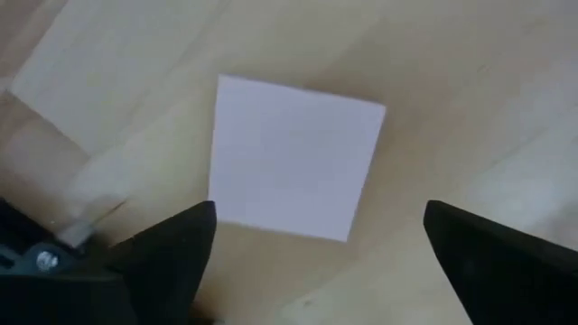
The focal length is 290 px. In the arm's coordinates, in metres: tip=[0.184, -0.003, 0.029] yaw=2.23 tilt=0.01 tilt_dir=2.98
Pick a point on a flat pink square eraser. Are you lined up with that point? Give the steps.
Flat pink square eraser: at (293, 158)
Spot straight below the gripper: (310, 174)
Error right in the picture ≈ -0.008 m
Error up in the picture ≈ 0.009 m
Picture right, in the arm's axes = (cos(yaw), sin(yaw)) = (cos(2.23), sin(2.23)) = (-0.612, 0.790)
Picture up, in the arm's axes = (-sin(yaw), cos(yaw)) = (-0.790, -0.612)
Move = error right × picture right + error up × picture up = -0.008 × (-0.612, 0.790) + 0.009 × (-0.790, -0.612) = (-0.002, -0.012) m
Target = tip + move = (0.184, -0.003) + (-0.002, -0.012) = (0.182, -0.015) m
Length of the move = √((-0.002)² + (-0.012)²) = 0.012 m
Lined up (within 0.02 m)? 0.012 < 0.02, so yes
